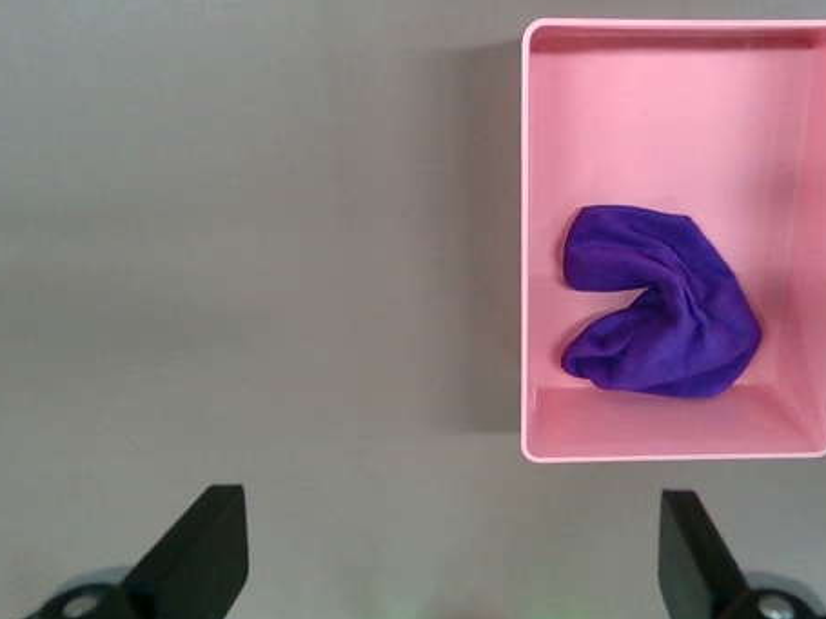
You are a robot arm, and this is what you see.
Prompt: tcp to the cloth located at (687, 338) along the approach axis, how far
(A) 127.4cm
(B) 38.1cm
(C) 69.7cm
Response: (B) 38.1cm

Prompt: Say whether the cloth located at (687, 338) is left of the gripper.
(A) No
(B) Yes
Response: (A) No

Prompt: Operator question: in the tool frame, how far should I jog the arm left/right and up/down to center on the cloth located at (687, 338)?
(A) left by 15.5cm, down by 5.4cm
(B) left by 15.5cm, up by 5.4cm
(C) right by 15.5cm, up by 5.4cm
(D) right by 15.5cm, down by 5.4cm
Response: (D) right by 15.5cm, down by 5.4cm

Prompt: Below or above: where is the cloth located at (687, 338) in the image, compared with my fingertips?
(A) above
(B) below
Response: (A) above

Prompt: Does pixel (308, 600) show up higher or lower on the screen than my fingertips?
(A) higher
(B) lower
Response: (B) lower

